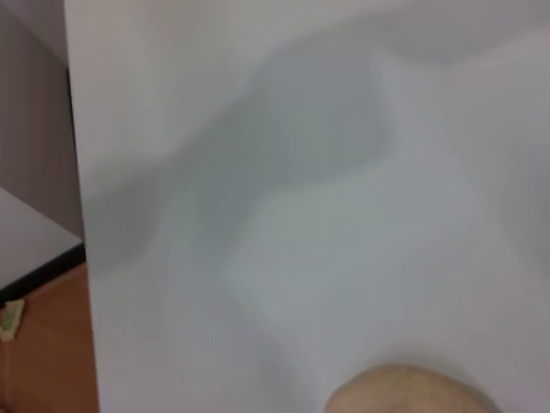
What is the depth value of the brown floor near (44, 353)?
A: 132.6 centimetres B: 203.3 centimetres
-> A
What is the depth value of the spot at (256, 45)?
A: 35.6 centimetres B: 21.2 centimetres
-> A
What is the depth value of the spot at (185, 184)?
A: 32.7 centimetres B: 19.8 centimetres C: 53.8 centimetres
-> A
